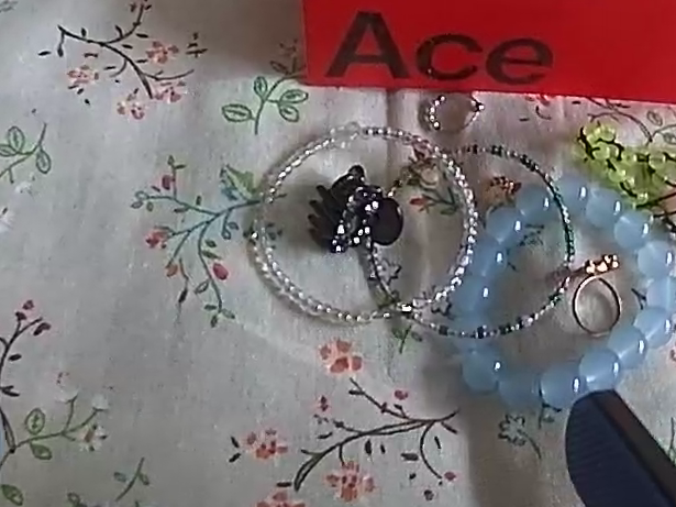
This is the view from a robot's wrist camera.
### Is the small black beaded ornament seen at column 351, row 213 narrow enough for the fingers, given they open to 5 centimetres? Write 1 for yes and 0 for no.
1

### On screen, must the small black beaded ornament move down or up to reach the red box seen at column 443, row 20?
up

